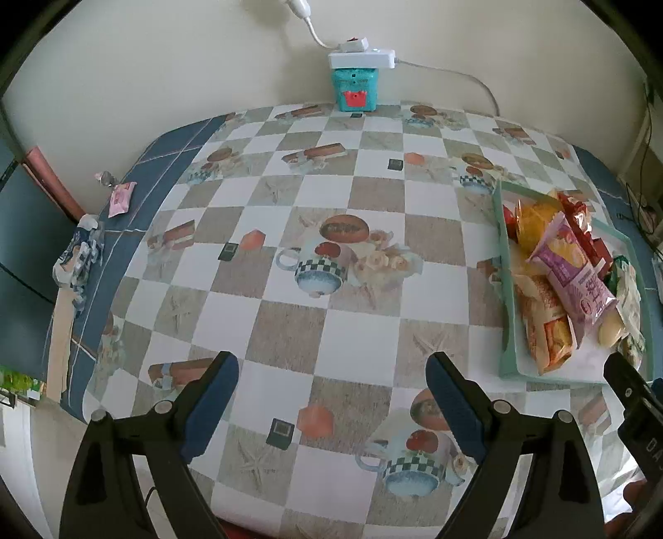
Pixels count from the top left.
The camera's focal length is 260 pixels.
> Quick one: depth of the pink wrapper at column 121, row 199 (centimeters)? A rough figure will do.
35 centimeters
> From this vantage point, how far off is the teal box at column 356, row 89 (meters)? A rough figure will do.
0.35 meters
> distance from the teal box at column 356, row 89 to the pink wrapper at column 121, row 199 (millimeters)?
484 millimeters
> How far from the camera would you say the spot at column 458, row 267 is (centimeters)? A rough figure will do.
23 centimeters
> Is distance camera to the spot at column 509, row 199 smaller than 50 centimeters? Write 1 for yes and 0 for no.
1
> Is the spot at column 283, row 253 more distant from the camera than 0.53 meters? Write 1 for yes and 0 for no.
0
